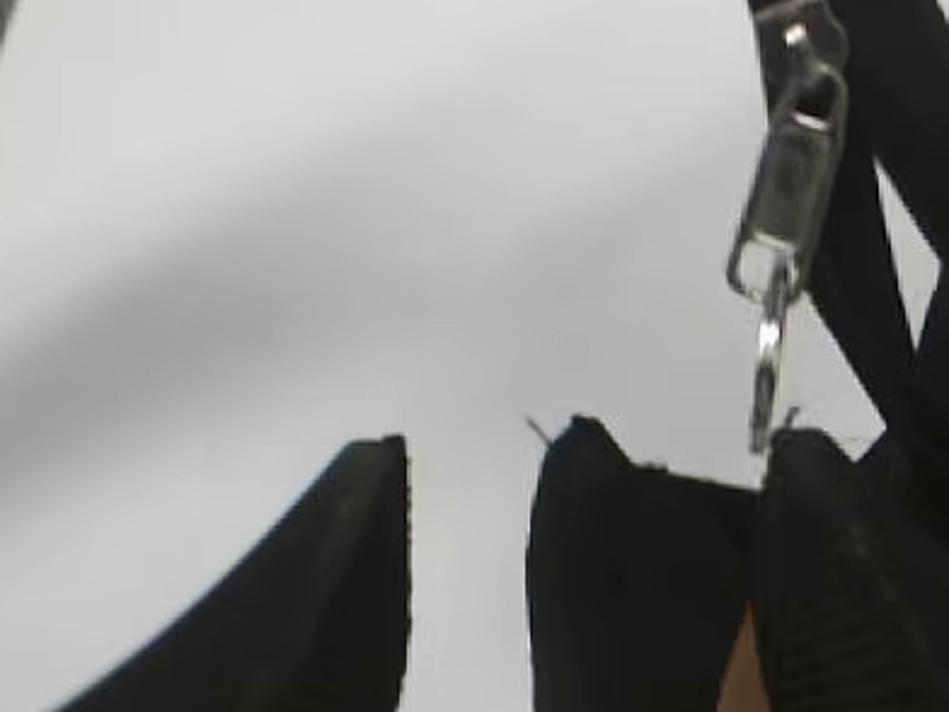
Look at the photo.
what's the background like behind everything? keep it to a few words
plain whitish surface

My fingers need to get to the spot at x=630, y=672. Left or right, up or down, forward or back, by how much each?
Right: 0.7 centimeters, down: 5.4 centimeters, forward: 3.9 centimeters

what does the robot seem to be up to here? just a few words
probably reaching for a zipper pull

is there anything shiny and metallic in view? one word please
yes

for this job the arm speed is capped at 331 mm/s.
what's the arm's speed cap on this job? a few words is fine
331 mm/s

